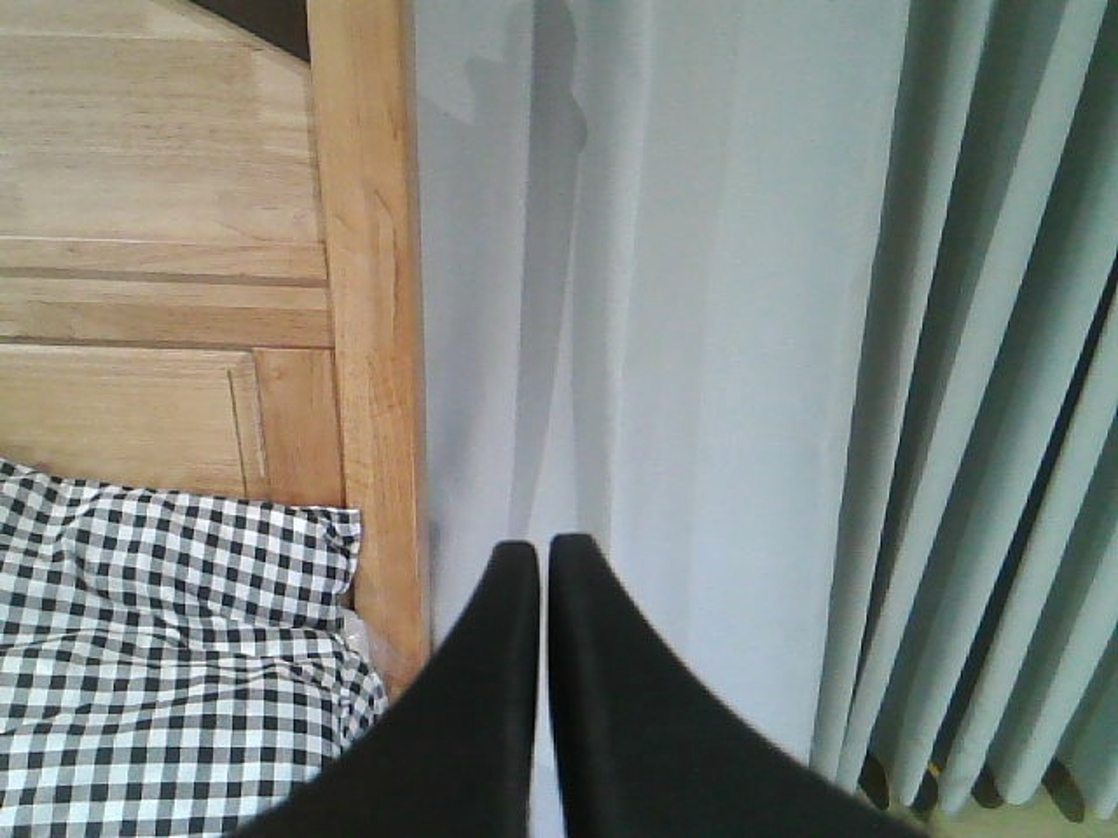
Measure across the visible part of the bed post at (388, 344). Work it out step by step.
Physical size: about 6.7 cm
Edges: (336, 348), (421, 343)
Apparent size = sqrt((421 - 336)^2 + (348 - 343)^2) = 85 px
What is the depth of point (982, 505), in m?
0.991
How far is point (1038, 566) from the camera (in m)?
1.015
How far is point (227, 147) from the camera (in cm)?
62.7
